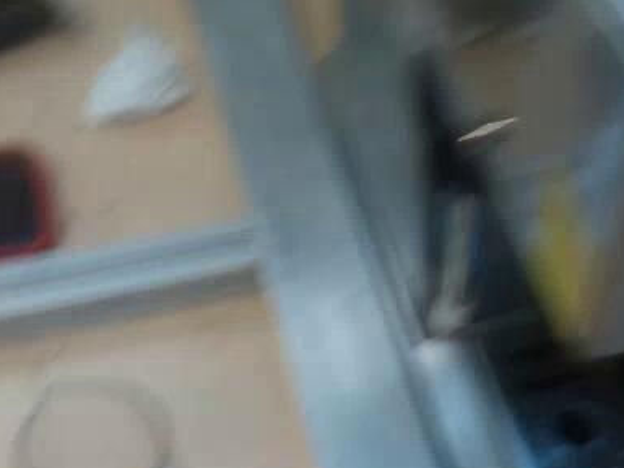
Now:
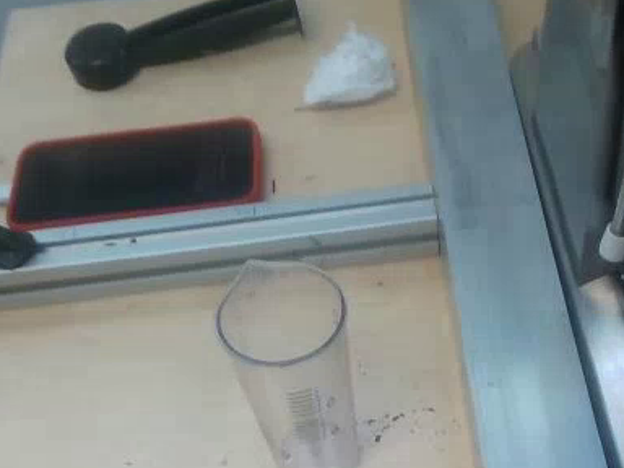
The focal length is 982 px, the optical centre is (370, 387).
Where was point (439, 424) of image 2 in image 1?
out of view
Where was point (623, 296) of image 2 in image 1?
[469, 353]
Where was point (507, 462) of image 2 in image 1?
out of view
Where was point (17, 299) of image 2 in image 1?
out of view
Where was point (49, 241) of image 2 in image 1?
out of view
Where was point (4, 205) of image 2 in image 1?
out of view
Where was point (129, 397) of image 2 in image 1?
out of view
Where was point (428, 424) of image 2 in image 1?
out of view
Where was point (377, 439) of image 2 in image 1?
out of view
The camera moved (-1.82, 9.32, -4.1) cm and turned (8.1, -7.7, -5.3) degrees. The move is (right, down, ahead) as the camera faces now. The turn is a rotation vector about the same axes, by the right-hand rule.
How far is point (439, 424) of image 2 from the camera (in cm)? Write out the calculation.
Same point in image 1: out of view, so can't triangulate
Depth by eye ≈ 48.8 cm
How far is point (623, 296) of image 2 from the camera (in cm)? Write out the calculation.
Same point in image 1: (469, 353)
Lens distortion: small
Corrected for the turn = (469, 353) rotated by (-8.1, 7.7, 5.3) degrees = (602, 509)
Disparity in y = 509 − 296 = 213 px
Pixels from centre = 509 − 387 = 122 px
Depth = (focal length × move down − pixels from centre × move ahead) / disparity = (982 × 9.32 − 122 × (-4.1)) / 213 = (9152.24 − (-500.2)) / 213 = 9652.44 / 213 = 45.3 cm
